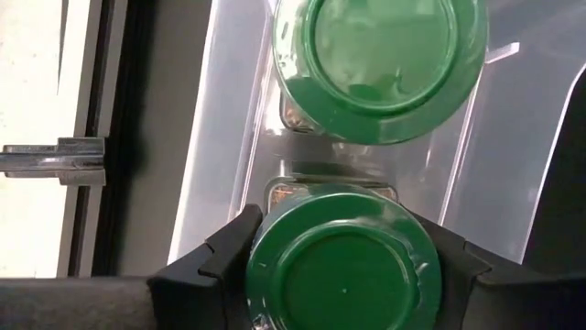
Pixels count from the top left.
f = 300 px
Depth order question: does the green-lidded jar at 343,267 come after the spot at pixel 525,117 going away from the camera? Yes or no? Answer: no
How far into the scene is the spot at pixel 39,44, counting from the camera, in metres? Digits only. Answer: 0.174
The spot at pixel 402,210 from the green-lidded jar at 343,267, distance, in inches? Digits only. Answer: 0.7
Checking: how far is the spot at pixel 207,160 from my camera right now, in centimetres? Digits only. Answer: 17.4
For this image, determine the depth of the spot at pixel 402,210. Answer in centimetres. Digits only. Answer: 6.6
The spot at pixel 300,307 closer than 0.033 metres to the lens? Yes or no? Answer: no
